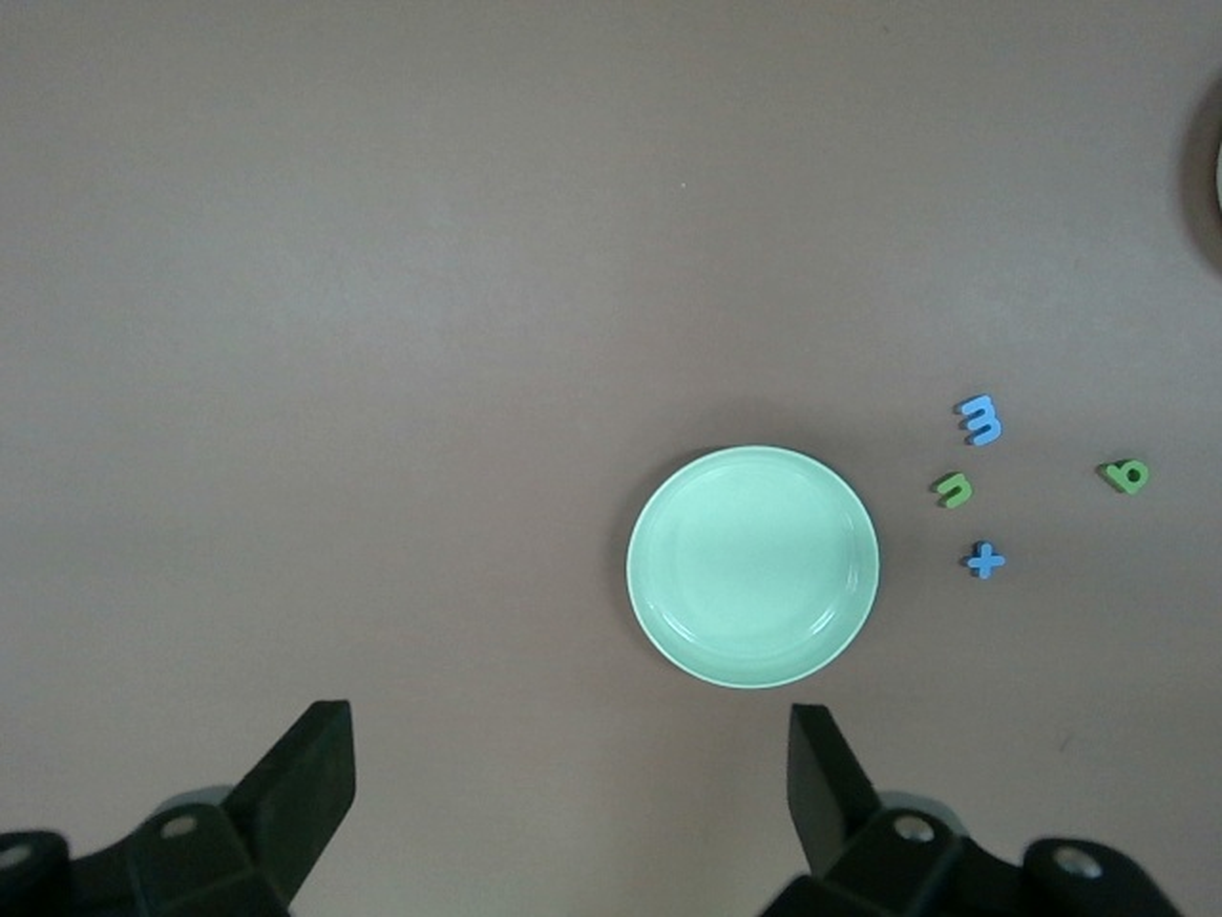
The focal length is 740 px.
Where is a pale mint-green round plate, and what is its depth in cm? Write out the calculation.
Location: (753, 549)
Edge pixels: (629, 566), (879, 566)
Span in pixels = 879 − 629 = 250 px
Physical span ≈ 19.8 cm
Depth = focal length × physical span ÷ span in pixels = 740 × 19.8 ÷ 250 = 58.6 cm
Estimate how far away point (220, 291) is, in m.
0.590
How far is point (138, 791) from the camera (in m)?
0.659
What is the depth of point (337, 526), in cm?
61.8
